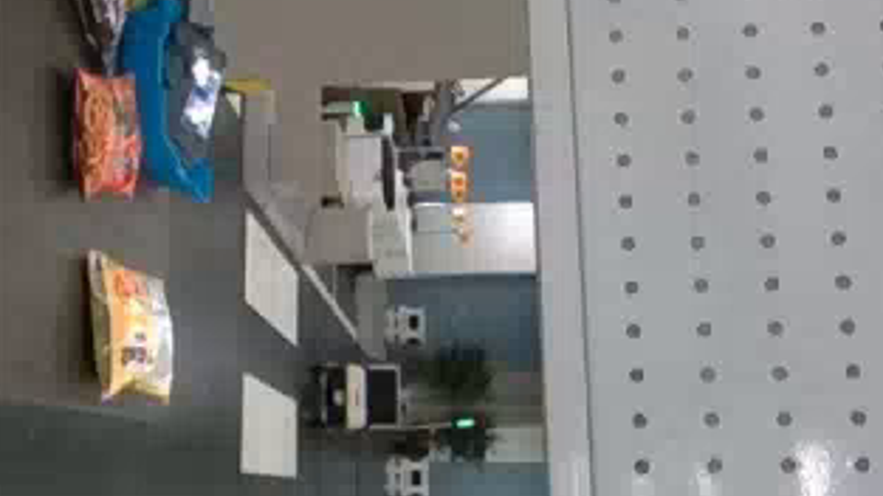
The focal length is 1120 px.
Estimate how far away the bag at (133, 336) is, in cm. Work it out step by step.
Actual span ≈ 16.2 cm
Endpoints: (128, 269), (137, 390)
Span in the image = √((137 - 128)² + (390 - 269)²) = 121 px
Depth = focal length × actual span / span in the image = 1120 × 16.2 / 121 = 150.0 cm
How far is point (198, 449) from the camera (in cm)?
507.6
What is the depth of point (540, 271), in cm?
39.4
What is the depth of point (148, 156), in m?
1.69
